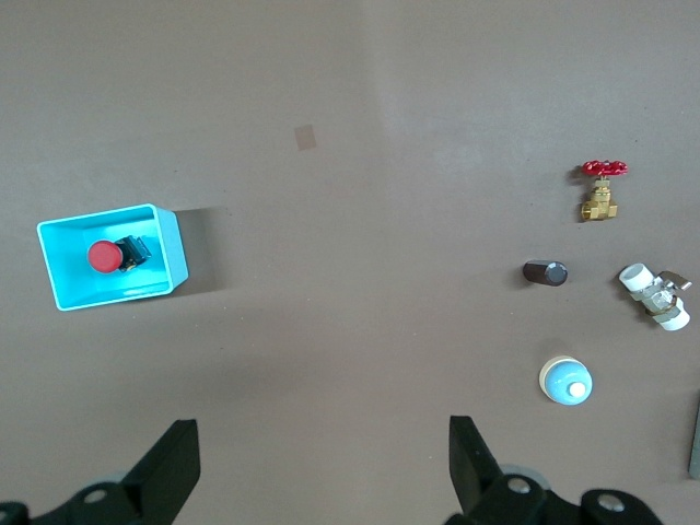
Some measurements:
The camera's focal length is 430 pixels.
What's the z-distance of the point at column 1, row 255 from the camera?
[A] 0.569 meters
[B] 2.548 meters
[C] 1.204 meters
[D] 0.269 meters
A

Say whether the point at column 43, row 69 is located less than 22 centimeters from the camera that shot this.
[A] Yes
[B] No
B

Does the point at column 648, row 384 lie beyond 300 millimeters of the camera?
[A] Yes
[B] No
A

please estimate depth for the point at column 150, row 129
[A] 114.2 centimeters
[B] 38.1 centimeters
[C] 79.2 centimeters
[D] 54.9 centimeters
D

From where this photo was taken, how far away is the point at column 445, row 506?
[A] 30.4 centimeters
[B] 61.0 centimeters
B

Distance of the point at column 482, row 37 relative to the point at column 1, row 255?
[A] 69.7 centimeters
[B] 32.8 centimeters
A

